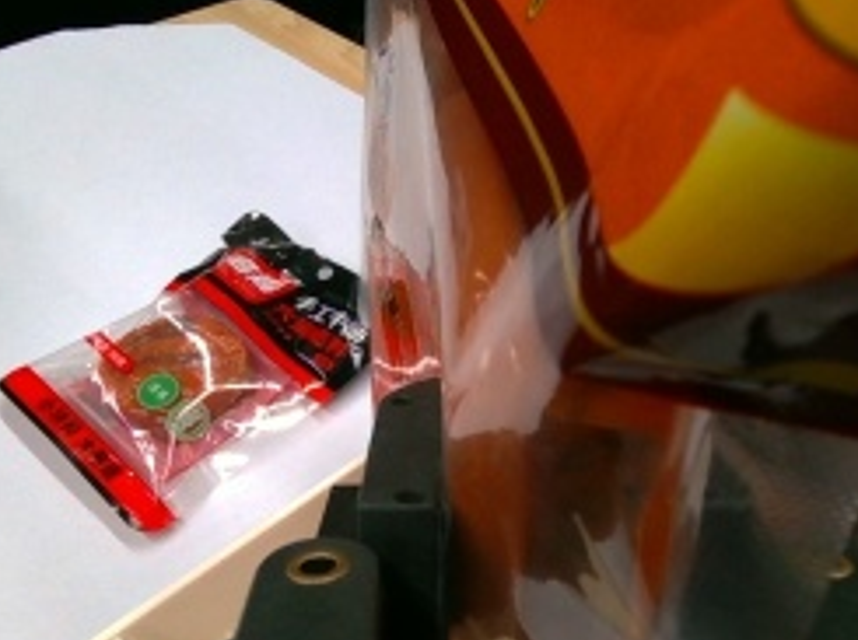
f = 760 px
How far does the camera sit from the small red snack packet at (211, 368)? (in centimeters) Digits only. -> 32.5
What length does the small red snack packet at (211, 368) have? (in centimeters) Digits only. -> 15.0
